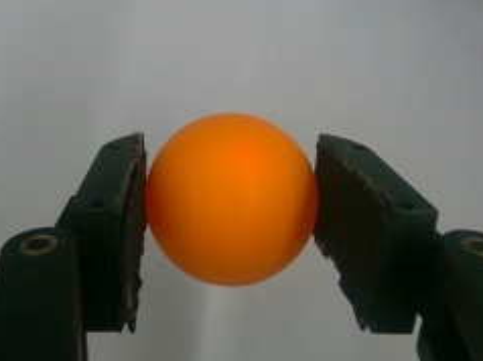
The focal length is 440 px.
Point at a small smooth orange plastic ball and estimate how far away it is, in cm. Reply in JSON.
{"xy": [230, 187], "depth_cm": 7.7}
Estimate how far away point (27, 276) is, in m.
0.061
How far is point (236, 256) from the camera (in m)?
0.079
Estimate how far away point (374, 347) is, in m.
0.161
